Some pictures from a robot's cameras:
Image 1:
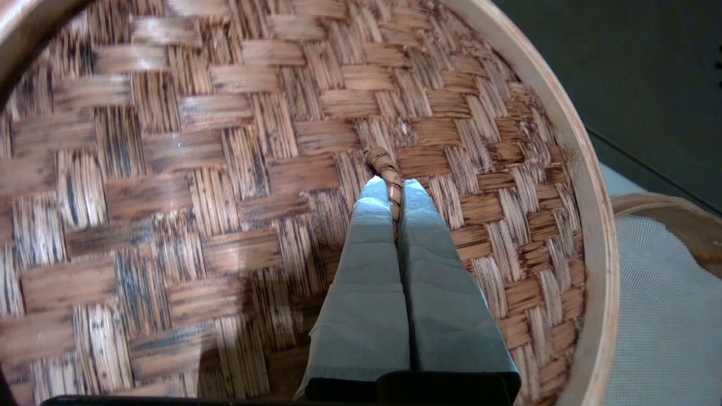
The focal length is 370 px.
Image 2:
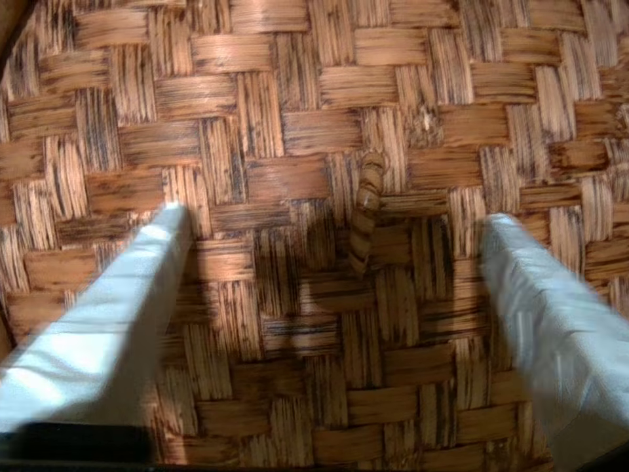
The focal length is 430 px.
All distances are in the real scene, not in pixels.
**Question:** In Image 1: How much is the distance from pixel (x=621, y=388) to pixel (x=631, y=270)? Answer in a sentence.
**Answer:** The segment joining pixel (x=621, y=388) and pixel (x=631, y=270) has a length of 9.4 centimeters.

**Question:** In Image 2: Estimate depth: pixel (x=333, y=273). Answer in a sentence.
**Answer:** By my estimate, pixel (x=333, y=273) is 13.4 centimeters from the camera.

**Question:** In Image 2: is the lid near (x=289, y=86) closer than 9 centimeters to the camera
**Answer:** no

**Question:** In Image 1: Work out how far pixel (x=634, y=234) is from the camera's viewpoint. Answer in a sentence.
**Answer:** Seen from the camera, pixel (x=634, y=234) lies at a depth of 30.1 centimeters.

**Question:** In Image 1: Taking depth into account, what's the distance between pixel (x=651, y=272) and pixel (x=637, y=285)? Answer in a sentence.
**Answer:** Pixel (x=651, y=272) and pixel (x=637, y=285) sit about 1.8 centimeters from each other.

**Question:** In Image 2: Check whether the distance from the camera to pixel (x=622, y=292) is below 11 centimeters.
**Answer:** no

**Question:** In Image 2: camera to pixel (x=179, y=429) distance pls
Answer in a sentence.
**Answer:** In camera coordinates, pixel (x=179, y=429) has a depth of 13.9 centimeters.

